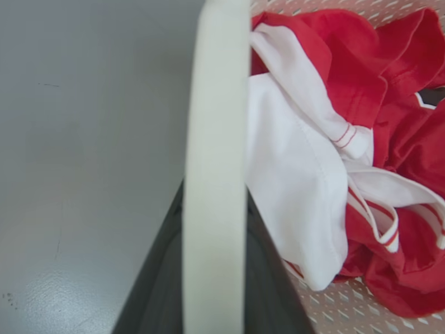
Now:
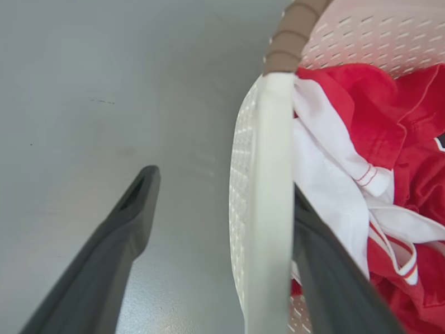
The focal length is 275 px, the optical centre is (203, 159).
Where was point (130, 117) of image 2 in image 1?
[101, 93]
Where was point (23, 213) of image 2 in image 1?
[2, 175]
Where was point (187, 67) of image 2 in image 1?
[150, 54]
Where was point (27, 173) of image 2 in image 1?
[7, 139]
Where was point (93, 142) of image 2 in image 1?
[68, 114]
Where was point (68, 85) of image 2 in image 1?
[46, 64]
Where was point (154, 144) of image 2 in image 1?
[122, 117]
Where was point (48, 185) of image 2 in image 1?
[26, 151]
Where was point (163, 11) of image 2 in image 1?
[130, 6]
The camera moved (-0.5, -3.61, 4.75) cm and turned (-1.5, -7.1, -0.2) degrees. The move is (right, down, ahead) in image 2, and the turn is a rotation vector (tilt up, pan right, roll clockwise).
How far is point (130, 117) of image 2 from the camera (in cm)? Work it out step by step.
Same point in image 1: (101, 93)
Lens distortion: small
Without the rotation = (101, 93) rotated by (1.5, 7.1, 0.2) degrees = (138, 88)
Disparity in y = 88 - 117 = -29 px
Pixels from centre = 88 - 159 = -71 px
Depth = (focal length × move down - pixels from centre × move ahead) / disparity = (275 × (-3.61) - (-71) × 4.75) / (-29) = (-992.75 - (-337.25)) / (-29) = -655.5 / (-29) = 22.6 cm
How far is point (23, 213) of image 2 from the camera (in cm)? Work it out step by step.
Same point in image 1: (2, 175)
Lens distortion: small
Without the rotation = (2, 175) rotated by (1.5, 7.1, 0.2) degrees = (50, 166)
Disparity in y = 166 - 213 = -47 px
Pixels from centre = 166 - 159 = 7 px
Depth = (focal length × move down - pixels from centre × move ahead) / disparity = (275 × (-3.61) - 7 × 4.75) / (-47) = (-992.75 - 33.25) / (-47) = -1026 / (-47) = 21.8 cm
